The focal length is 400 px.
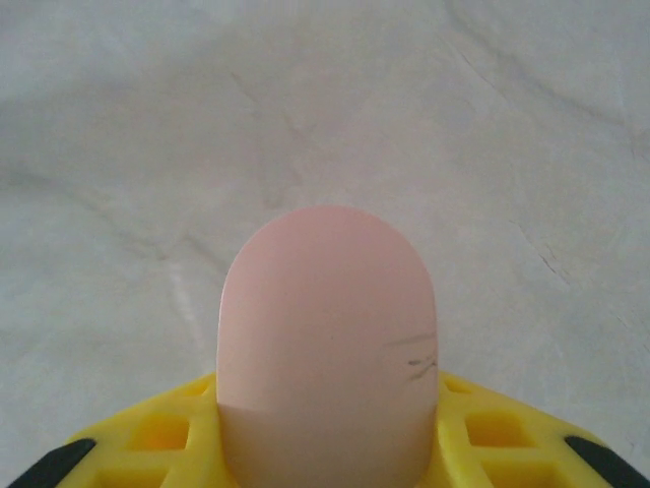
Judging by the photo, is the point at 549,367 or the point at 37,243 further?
the point at 37,243

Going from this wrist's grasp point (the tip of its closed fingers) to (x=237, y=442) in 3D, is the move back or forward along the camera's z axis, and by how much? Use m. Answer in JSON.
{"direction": "back", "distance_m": 0.022}

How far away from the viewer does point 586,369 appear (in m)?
0.174

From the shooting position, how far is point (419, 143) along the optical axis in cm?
20.6

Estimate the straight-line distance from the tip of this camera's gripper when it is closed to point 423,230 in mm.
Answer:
124

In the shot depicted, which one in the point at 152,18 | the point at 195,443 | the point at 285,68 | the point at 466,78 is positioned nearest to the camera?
the point at 195,443

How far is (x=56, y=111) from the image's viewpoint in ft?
0.846

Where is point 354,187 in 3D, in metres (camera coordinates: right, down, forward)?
(0.018, -0.030, 0.209)

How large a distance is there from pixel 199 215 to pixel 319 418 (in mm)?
177

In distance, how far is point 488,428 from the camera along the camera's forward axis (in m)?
0.066

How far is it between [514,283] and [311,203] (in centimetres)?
10.7

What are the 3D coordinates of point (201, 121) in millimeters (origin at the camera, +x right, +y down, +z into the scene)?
(-70, -73, 234)

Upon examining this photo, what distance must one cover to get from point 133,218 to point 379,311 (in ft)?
0.667

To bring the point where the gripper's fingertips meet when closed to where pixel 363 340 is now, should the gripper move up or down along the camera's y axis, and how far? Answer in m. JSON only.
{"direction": "up", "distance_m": 0.019}

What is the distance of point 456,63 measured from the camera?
0.209 meters

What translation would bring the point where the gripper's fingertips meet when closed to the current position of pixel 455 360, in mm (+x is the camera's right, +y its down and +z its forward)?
(61, 18, 92)

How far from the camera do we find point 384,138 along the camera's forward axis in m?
0.210

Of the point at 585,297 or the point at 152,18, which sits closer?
the point at 585,297

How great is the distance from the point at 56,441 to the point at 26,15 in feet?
0.923

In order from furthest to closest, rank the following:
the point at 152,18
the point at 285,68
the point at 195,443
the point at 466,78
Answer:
the point at 152,18 > the point at 285,68 > the point at 466,78 > the point at 195,443

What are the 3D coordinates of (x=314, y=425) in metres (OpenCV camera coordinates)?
(-0.001, 0.031, 0.067)

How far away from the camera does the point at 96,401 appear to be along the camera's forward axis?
217 millimetres

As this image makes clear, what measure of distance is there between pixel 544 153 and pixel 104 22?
0.924 ft

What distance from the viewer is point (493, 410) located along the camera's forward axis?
0.227 ft

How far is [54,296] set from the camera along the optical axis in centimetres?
23.4

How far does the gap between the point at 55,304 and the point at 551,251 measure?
0.270 meters

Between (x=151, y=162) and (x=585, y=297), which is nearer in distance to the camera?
(x=585, y=297)
